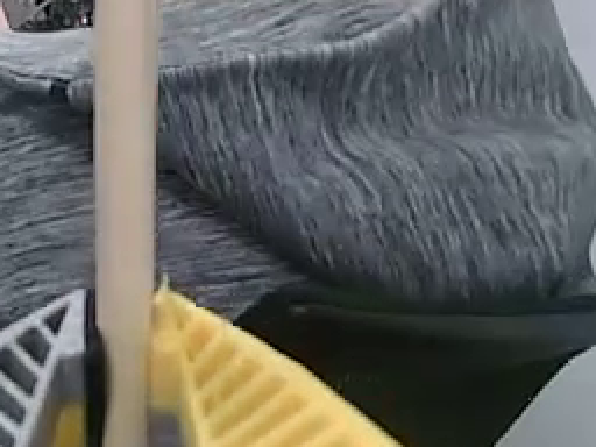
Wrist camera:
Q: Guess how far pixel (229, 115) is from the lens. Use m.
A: It's about 0.404 m away.
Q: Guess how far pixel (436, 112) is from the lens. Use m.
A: It's about 0.437 m away.
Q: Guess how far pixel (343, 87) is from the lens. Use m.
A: It's about 0.416 m away.
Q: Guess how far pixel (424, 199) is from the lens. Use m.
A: It's about 0.425 m away.
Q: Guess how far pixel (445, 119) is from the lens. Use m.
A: It's about 0.439 m away.
